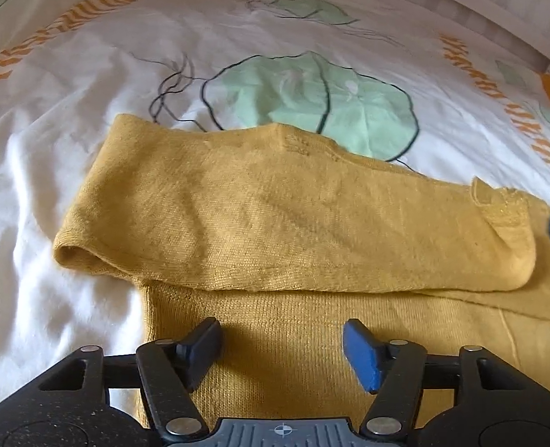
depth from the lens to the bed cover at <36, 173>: 18.5cm
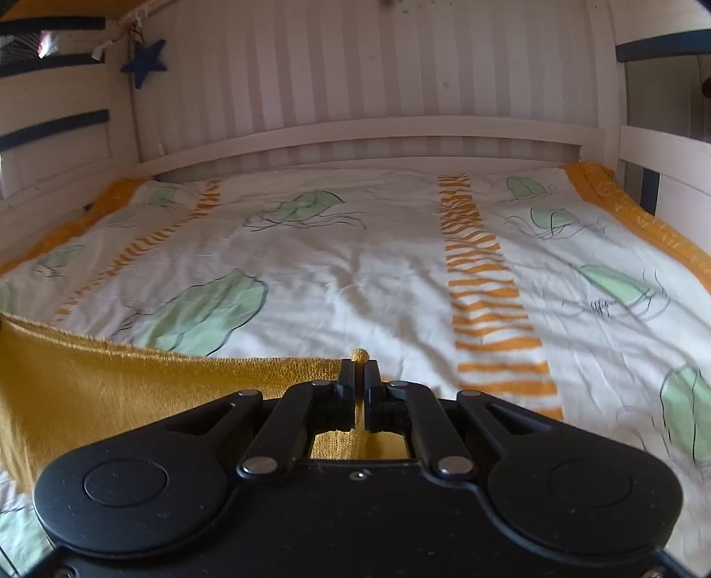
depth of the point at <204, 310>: 49.6cm
